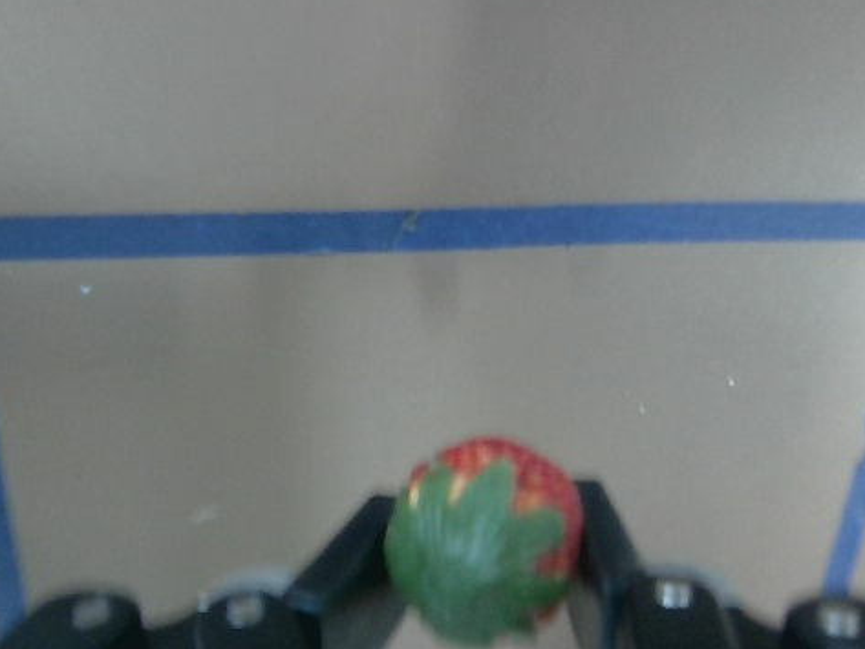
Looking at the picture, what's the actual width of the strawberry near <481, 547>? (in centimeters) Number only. 2.9
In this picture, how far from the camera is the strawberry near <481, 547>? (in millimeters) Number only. 124
